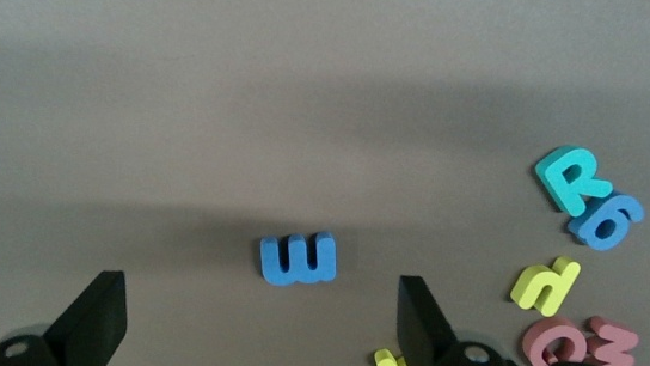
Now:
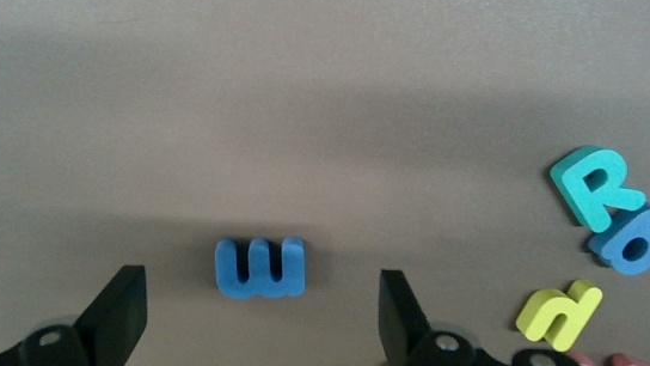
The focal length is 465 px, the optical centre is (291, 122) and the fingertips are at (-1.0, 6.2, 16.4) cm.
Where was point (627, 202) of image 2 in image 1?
[598, 191]
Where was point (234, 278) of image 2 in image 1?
[277, 268]
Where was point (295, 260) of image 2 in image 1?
[328, 251]
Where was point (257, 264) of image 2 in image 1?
[297, 257]
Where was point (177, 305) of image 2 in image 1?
[224, 292]
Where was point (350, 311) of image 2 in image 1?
[373, 292]
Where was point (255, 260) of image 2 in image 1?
[294, 253]
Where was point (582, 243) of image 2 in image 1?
[562, 226]
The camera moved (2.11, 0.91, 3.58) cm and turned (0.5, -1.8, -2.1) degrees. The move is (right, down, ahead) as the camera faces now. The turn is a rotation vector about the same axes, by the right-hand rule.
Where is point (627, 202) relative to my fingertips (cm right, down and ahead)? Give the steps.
Match in image 1: (598, 191)
Lens distortion: small
Corrected for the turn = (598, 191) rotated by (-0.5, 1.8, 2.1) degrees = (617, 208)
Shift in x = 617 − 627 = -10 px
Pixels from centre = 617 − 291 = 326 px
Depth = (focal length × move right − pixels from centre × move ahead) / shift = (465 × 2.11 − 326 × 3.58) / (-10) = (981.15 − 1167.08) / (-10) = -185.93 / (-10) = 18.6 cm
Right of the camera ≈ 13.7 cm
Down from the camera ≈ 3.2 cm
Offset = (right, down, depth) − fingertips = (13.7, 3.2, 18.6) − (-1.0, 6.2, 16.4) = (14.7, -3.0, 2.2) cm
Between the fingers? no
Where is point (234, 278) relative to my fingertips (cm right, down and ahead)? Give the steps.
Match in image 1: (277, 268)
Lens distortion: small
Corrected for the turn = (277, 268) rotated by (-0.5, 1.8, 2.1) degrees = (286, 272)
Shift in x = 286 − 234 = 52 px
Pixels from centre = 286 − 291 = -5 px
Depth = (focal length × move right − pixels from centre × move ahead) / shift = (465 × 2.11 − (-5) × 3.58) / 52 = (981.15 − (-17.9)) / 52 = 999.05 / 52 = 19.2 cm
Right of the camera = (x − centre x) × depth / focal length = (234 − 291) × 19.2 / 465 = -2.4 cm
Down from the camera = (y − centre y) × depth / focal length = (278 − 122) × 19.2 / 465 = 6.4 cm
Offset = (right, down, depth) − fingertips = (-2.4, 6.4, 19.2) − (-1.0, 6.2, 16.4) = (-1.4, 0.2, 2.8) cm
Between the fingers? no
